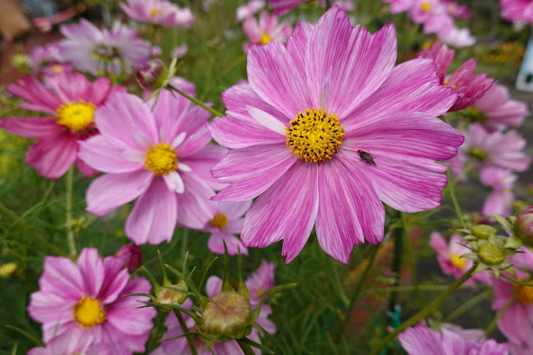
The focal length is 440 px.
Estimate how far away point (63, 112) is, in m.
0.202
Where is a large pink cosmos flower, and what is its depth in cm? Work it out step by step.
Pixel: (332, 137)
Endpoints: (217, 199), (432, 62)
Size in pixels = sqrt((432 - 217)**2 + (199 - 62)**2) = 255 px
Actual size ~ 7.8 cm
Depth = focal length * actual size / size in pixels = 440 * 7.8 / 255 = 13.5 cm
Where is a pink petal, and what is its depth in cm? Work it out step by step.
Pixel: (284, 212)
Endpoints: (262, 247), (314, 164)
Size in pixels = sqrt((314 - 262)**2 + (247 - 164)**2) = 98 px
Actual size ~ 3.0 cm
Depth = focal length * actual size / size in pixels = 440 * 3.0 / 98 = 13.5 cm
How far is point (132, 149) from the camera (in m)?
0.174
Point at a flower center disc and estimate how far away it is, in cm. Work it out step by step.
Pixel: (314, 135)
Endpoints: (287, 141), (344, 130)
Size in pixels = sqrt((344 - 287)**2 + (141 - 130)**2) = 58 px
Actual size ~ 1.9 cm
Depth = focal length * actual size / size in pixels = 440 * 1.9 / 58 = 14.4 cm
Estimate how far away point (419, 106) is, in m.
0.122
